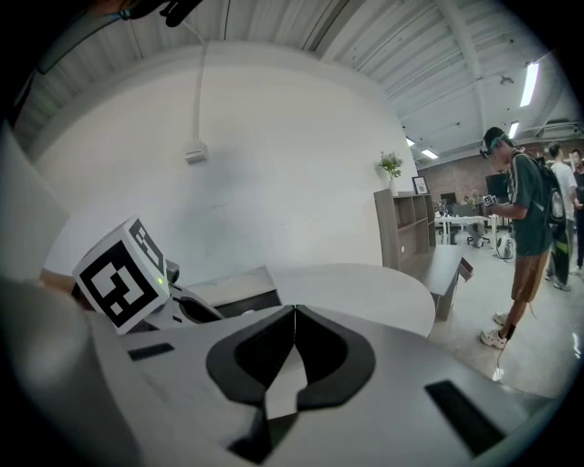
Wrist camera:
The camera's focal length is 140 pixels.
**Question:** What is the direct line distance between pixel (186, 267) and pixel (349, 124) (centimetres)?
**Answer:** 132.0 centimetres

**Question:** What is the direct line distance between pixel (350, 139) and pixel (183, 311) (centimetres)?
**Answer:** 114.4 centimetres

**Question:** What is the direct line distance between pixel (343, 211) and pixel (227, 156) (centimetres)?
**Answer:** 66.7 centimetres

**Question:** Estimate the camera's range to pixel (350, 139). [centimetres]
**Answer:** 80.4 centimetres

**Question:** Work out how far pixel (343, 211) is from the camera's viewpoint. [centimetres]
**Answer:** 76.9 centimetres

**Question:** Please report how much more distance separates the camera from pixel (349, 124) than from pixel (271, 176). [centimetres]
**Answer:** 19.7 centimetres

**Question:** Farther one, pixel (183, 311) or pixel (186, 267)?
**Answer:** pixel (186, 267)

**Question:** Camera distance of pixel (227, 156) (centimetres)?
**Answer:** 53.6 centimetres

